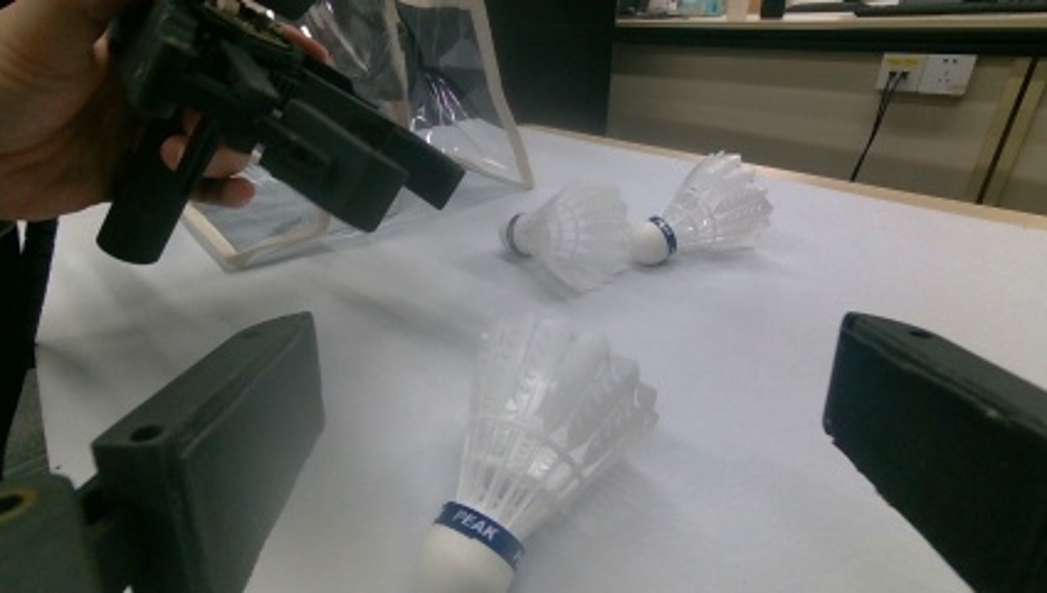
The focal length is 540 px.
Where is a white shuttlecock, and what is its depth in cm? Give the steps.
Pixel: (714, 218)
Edge pixels: (675, 196), (727, 248)
Size in the image = √((727 - 675)² + (248 - 196)²) = 74 px
True size ≈ 4.5 cm
Depth = focal length × true size / size in the image = 540 × 4.5 / 74 = 32.8 cm
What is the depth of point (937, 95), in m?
1.217
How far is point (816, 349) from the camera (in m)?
0.240
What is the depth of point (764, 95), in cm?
148.3
